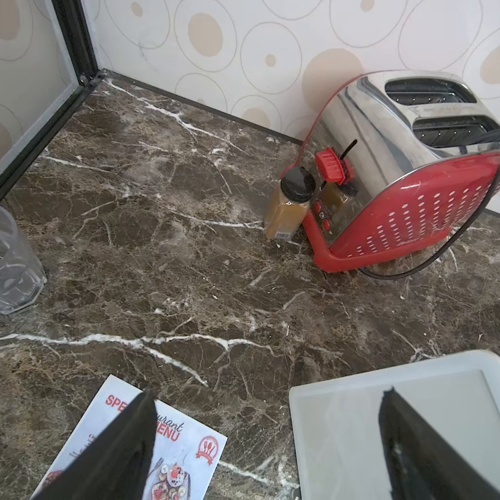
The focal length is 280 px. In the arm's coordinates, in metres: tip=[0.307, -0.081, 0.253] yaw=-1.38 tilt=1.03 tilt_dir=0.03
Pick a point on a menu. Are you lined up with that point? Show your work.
Menu: at (188, 446)
Going straight down, the gripper lands at: (206, 423)
Gap right in the image ≈ -0.017 m
Gap up in the image ≈ -0.019 m
Image right, in the arm's axes = (cos(yaw), sin(yaw)) = (cos(-1.38), sin(-1.38)) = (0.190, -0.982)
Image up, in the arm's axes = (-sin(yaw), cos(yaw)) = (0.982, 0.190)
Move = gap right * image right + gap up * image up = -0.017 * (0.190, -0.982) + (-0.019) * (0.982, 0.190) = (-0.022, 0.013) m
New position = tip + move = (0.307, -0.081) + (-0.022, 0.013) = (0.285, -0.068) m
Length of the move = sqrt((-0.022)^2 + 0.013^2) = 0.026 m
Lined up (within 0.02 m)? 0.026 >= 0.02, so no
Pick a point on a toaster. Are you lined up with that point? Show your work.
Toaster: at (399, 167)
Going straight down, the gripper lands at: (206, 423)
Gap right in the image ≈ 0.159 m
Gap up in the image ≈ 0.211 m
Image right, in the arm's axes = (cos(yaw), sin(yaw)) = (cos(-1.38), sin(-1.38)) = (0.190, -0.982)
Image up, in the arm's axes = (-sin(yaw), cos(yaw)) = (0.982, 0.190)
Move = gap right * image right + gap up * image up = 0.159 * (0.190, -0.982) + 0.211 * (0.982, 0.190) = (0.237, -0.116) m
New position = tip + move = (0.307, -0.081) + (0.237, -0.116) = (0.544, -0.197) m
Length of the move = sqrt(0.237^2 + (-0.116)^2) = 0.264 m
Lined up (within 0.02 m)? 0.264 >= 0.02, so no
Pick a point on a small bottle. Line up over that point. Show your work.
Small bottle: at (293, 191)
Going straight down, the gripper lands at: (206, 423)
Gap right in the image ≈ 0.071 m
Gap up in the image ≈ 0.224 m
Image right, in the arm's axes = (cos(yaw), sin(yaw)) = (cos(-1.38), sin(-1.38)) = (0.190, -0.982)
Image up, in the arm's axes = (-sin(yaw), cos(yaw)) = (0.982, 0.190)
Move = gap right * image right + gap up * image up = 0.071 * (0.190, -0.982) + 0.224 * (0.982, 0.190) = (0.233, -0.027) m
New position = tip + move = (0.307, -0.081) + (0.233, -0.027) = (0.540, -0.108) m
Length of the move = sqrt(0.233^2 + (-0.027)^2) = 0.235 m
Lined up before the move (within 0.02 m)? 0.235 >= 0.02, so no
